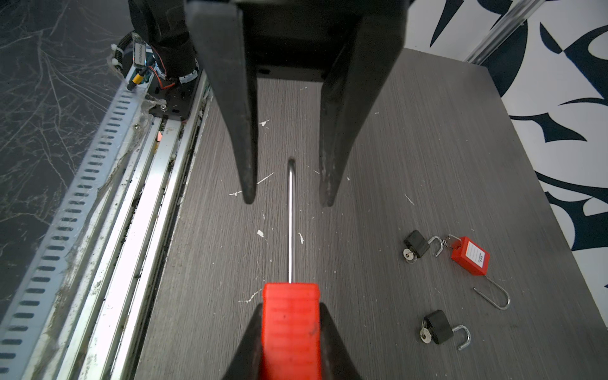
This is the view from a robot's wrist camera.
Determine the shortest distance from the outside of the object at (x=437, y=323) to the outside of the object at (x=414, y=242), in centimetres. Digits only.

6.9

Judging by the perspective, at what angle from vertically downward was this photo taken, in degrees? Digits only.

29

